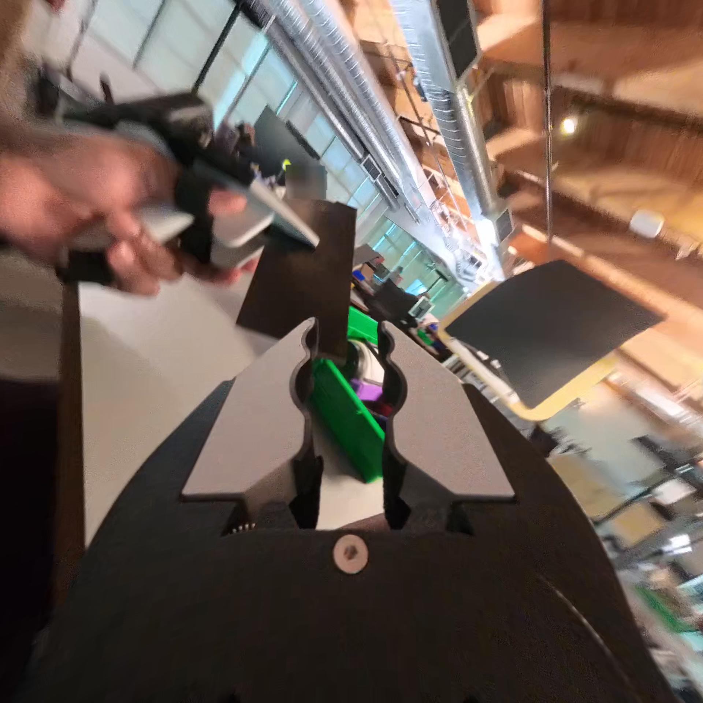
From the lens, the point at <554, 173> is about 333 centimeters away.
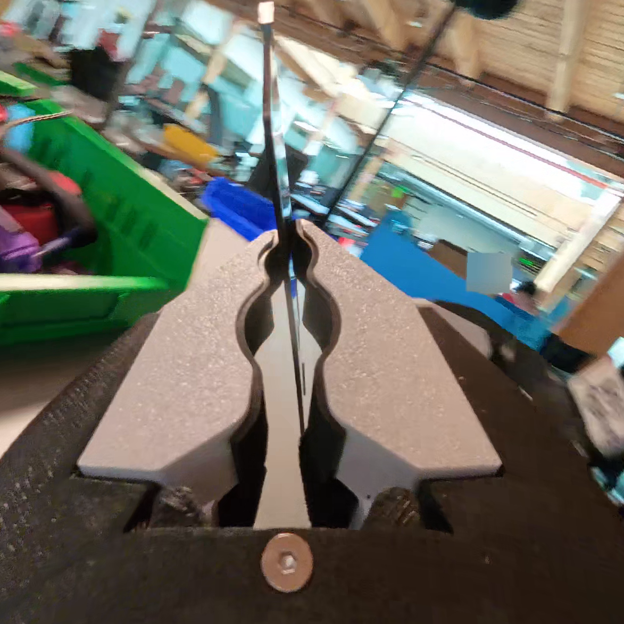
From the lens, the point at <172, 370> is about 8 centimeters away.
